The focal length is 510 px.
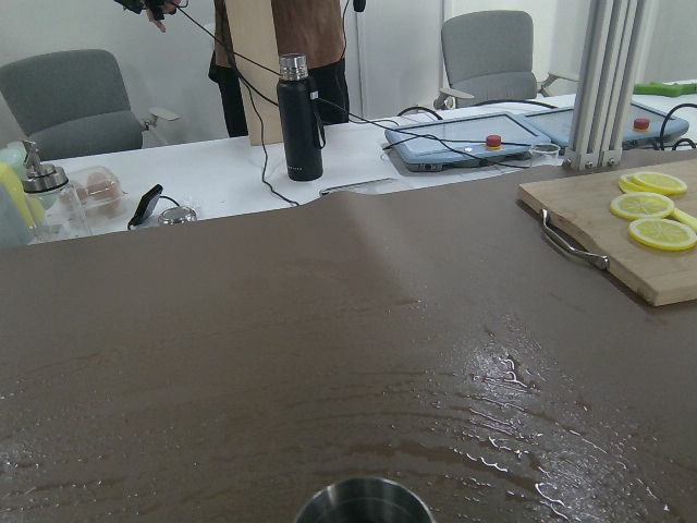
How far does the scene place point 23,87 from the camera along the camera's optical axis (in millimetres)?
1830

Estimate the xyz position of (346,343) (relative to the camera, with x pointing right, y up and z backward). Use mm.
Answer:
(-2, -65, -413)

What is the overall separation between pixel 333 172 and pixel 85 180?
0.451m

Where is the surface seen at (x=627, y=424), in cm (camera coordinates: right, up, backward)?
(18.1, -10.4, -32.8)

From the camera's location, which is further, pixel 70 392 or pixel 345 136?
pixel 345 136

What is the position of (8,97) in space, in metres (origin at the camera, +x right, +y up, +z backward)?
(-1.230, 0.602, -1.816)

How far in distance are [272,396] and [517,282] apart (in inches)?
9.79

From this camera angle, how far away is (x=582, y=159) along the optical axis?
0.659 m

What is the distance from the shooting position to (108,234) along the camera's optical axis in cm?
60.9

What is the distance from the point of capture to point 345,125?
4.190 ft

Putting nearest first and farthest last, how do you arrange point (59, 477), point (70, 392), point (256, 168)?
1. point (59, 477)
2. point (70, 392)
3. point (256, 168)

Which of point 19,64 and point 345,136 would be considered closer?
point 345,136

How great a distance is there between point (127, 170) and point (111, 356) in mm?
798

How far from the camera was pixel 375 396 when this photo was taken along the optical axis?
0.363m

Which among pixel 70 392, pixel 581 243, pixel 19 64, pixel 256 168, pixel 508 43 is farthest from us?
pixel 508 43

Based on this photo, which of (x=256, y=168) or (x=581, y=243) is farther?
(x=256, y=168)

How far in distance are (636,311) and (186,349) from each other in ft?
1.239

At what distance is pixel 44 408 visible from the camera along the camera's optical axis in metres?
0.374

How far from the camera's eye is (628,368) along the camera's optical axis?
37.0 cm

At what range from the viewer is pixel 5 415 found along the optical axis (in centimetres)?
37.0

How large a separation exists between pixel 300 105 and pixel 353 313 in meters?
0.581

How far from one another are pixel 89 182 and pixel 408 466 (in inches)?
31.01

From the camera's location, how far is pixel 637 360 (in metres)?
0.377
